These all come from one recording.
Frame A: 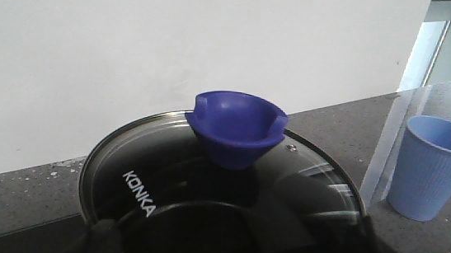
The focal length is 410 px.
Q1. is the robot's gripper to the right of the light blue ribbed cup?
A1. no

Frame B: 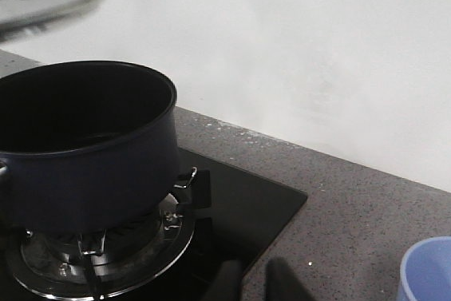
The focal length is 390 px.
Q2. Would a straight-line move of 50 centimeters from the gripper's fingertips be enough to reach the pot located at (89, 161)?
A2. yes

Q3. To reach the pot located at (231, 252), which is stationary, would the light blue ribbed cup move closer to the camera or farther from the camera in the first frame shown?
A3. closer

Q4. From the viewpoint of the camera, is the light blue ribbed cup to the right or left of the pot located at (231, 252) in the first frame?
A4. right

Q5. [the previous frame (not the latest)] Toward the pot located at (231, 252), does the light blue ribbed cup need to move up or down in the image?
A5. down

